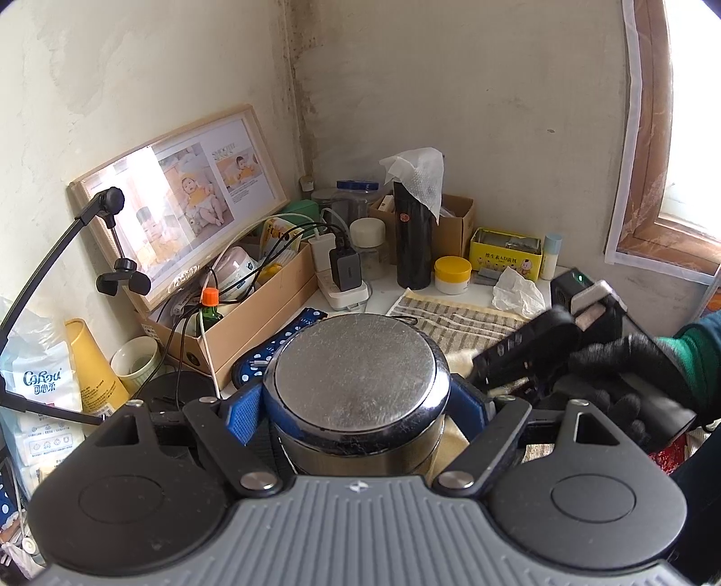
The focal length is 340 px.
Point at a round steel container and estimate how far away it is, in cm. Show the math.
Location: (356, 391)
Opposite edges: (264, 394), (448, 394)
Size in the image = 448 − 264 = 184 px
Actual size ≈ 6.2 cm
Distance = focal length × actual size ÷ size in the image = 340 × 6.2 ÷ 184 = 11.5 cm
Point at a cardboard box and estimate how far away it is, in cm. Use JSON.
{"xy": [491, 257], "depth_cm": 59.3}
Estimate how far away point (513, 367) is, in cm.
23.0
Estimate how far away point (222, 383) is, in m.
0.432
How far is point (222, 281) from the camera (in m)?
0.473
